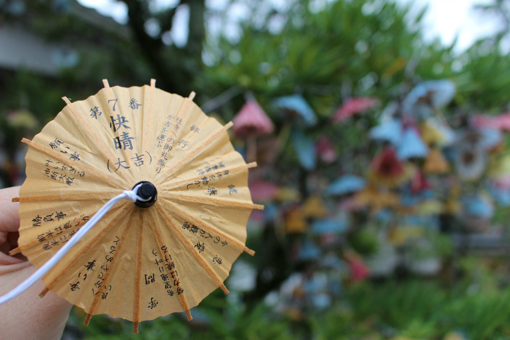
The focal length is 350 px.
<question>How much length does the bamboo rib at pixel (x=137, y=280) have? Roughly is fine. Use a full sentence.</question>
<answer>The actual length of the bamboo rib at pixel (x=137, y=280) is close to 5 cm.</answer>
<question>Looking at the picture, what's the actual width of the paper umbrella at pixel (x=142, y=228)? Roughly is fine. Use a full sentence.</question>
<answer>The span of the paper umbrella at pixel (x=142, y=228) from edge to edge is 10 cm.</answer>
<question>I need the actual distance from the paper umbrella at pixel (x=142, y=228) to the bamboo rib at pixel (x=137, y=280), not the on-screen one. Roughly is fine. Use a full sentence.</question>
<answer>Measured in 3D, the distance from the paper umbrella at pixel (x=142, y=228) to the bamboo rib at pixel (x=137, y=280) is 2 cm.</answer>
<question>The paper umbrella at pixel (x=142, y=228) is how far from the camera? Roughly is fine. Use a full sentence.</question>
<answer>The camera sees the paper umbrella at pixel (x=142, y=228) at a depth of 14 cm.</answer>
